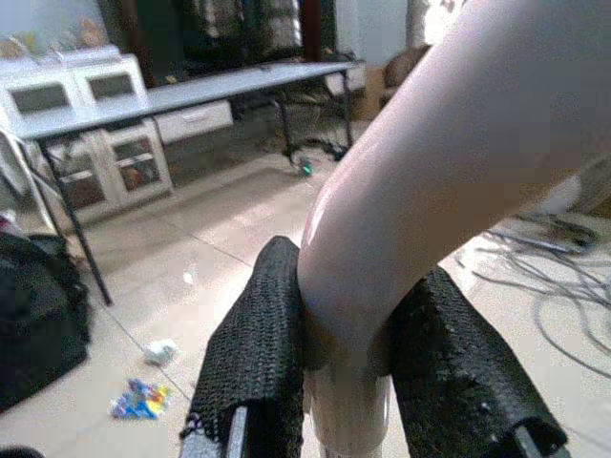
Input: I need the actual distance from pixel (522, 272) to pixel (340, 292), not the on-screen one. In m, please.
Output: 1.471 metres
Input: Is pixel (538, 318) out past 3 metres from the camera?
Output: Nope
Input: Which is the closer of the two, pixel (436, 322) or pixel (522, 272)?
Output: Pixel (436, 322)
Input: Tell me the distance from the viewpoint to pixel (358, 333). In m, please.
Output: 0.070 metres
